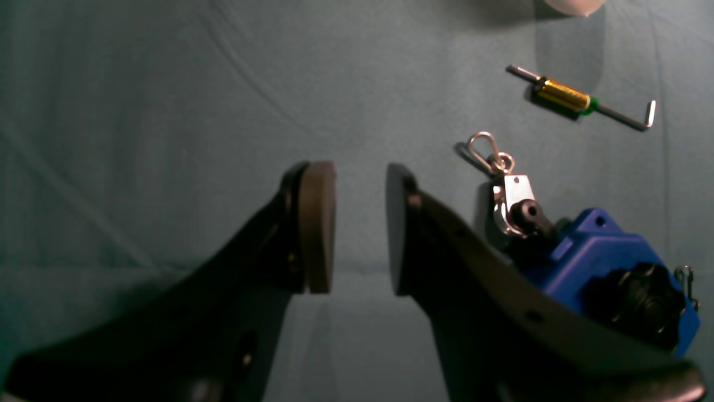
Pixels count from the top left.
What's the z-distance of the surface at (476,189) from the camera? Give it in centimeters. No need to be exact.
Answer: 23 centimeters.
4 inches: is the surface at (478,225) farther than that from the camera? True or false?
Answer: True.
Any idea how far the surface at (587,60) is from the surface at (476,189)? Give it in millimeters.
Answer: 155 millimeters.
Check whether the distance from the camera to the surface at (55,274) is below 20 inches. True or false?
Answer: True.
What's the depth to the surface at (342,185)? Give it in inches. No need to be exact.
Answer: 8 inches.
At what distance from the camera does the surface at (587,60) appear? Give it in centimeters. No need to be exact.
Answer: 26 centimeters.
